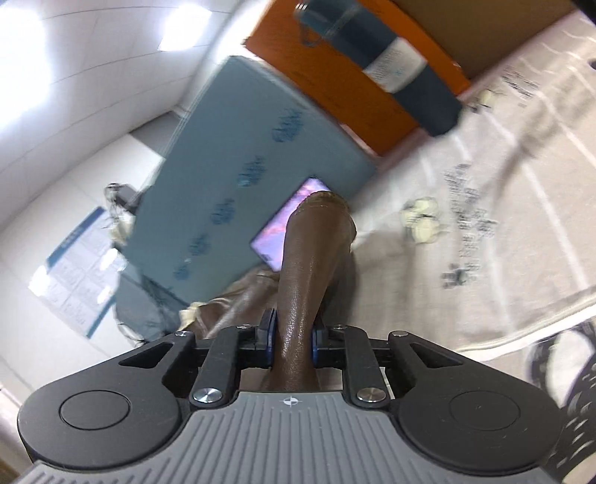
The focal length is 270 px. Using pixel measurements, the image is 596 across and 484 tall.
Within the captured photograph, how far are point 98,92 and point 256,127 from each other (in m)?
2.710

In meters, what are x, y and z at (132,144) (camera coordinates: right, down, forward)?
(-2.059, -1.366, 3.030)

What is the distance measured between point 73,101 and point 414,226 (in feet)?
9.131

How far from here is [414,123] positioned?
0.337 meters

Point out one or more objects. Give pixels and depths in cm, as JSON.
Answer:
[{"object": "white printed cloth-covered table", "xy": [502, 208], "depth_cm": 13.3}, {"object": "orange panel", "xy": [335, 86], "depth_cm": 33.6}, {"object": "white label", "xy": [391, 63], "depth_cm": 23.6}]

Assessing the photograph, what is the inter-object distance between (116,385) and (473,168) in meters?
0.240

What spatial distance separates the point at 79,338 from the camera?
1.751 meters

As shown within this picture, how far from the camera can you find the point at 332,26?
0.222m

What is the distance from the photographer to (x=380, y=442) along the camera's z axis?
0.042 meters

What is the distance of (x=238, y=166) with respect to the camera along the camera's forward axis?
1.304 ft

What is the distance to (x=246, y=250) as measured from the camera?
0.477 m

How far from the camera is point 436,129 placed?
0.270 m

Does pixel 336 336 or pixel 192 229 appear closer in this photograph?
pixel 336 336

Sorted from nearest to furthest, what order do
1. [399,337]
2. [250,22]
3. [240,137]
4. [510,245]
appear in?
[399,337], [510,245], [240,137], [250,22]

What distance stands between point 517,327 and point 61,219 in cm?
308.4

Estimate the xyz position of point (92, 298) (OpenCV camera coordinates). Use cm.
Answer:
(-175.2, 43.5, 199.7)

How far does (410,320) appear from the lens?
0.156 metres

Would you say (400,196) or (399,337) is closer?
(399,337)
